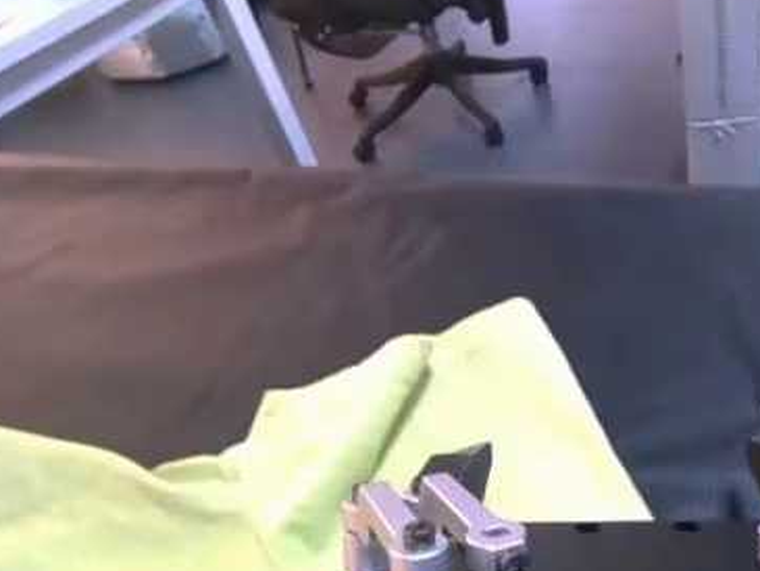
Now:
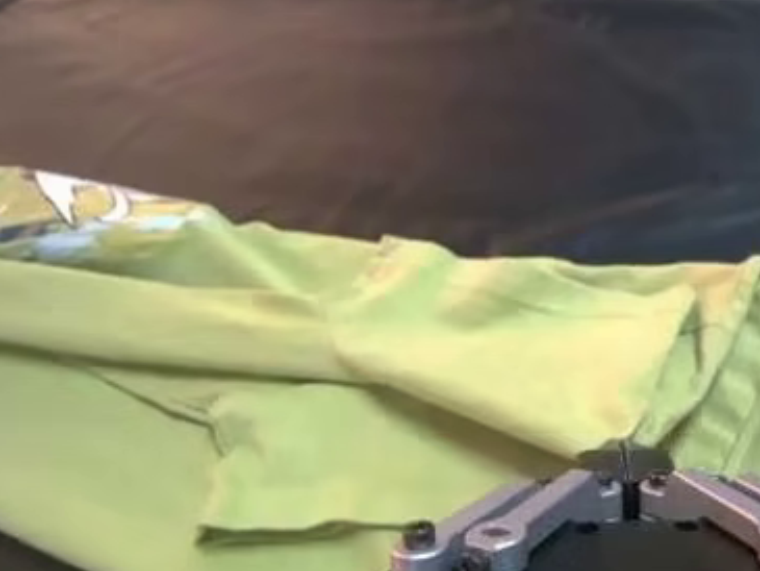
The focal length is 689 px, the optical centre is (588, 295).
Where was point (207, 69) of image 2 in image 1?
out of view
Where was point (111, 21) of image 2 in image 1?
out of view
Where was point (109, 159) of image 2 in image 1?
out of view
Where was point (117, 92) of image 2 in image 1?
out of view
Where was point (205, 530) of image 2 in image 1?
out of view
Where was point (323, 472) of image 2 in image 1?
out of view
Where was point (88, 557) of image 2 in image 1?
out of view
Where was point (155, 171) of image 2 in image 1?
out of view
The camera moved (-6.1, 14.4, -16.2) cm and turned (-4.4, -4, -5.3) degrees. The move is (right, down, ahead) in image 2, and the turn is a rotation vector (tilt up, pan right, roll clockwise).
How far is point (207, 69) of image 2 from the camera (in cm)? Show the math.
Same point in image 1: out of view, so can't triangulate
Depth ≈ 54.9 cm
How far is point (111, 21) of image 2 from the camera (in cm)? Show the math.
Same point in image 1: out of view, so can't triangulate
Depth ≈ 64.0 cm
